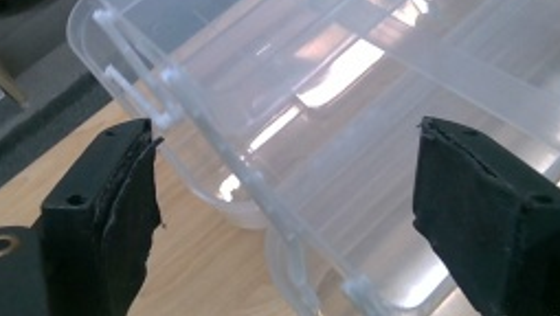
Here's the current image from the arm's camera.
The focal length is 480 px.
Q1. Work out how far the spot at pixel (58, 126) is from the camera's viewpoint. No need to be exact.
A1. Roughly 1.29 m.

Q2. How far from the camera would you say the spot at pixel (189, 202) is? No need to be exact.
A2. It's roughly 0.37 m from the lens.

Q3. Let me check the distance from the spot at pixel (209, 251) to the spot at pixel (189, 202). No need to be exact.
A3. Somewhere around 0.04 m.

Q4. Which of the spot at pixel (209, 251) or the spot at pixel (102, 156) is the shorter distance from the camera?
A4. That's the spot at pixel (102, 156).

Q5. camera to the spot at pixel (464, 161) distance pls
No need to be exact.
A5. It's about 0.09 m away.

Q6. What's the extra depth of the spot at pixel (20, 58) beyond the spot at pixel (124, 233)? No need to be exact.
A6. Depth difference is 1.40 m.

